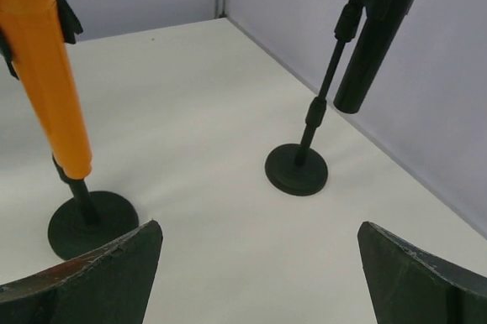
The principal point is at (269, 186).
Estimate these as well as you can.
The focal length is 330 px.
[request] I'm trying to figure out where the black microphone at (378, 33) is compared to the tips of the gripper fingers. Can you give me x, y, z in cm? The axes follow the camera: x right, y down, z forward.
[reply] (11.8, -18.0, 19.2)
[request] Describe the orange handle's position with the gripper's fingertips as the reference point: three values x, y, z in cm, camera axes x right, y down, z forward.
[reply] (-13.1, -11.8, 3.3)
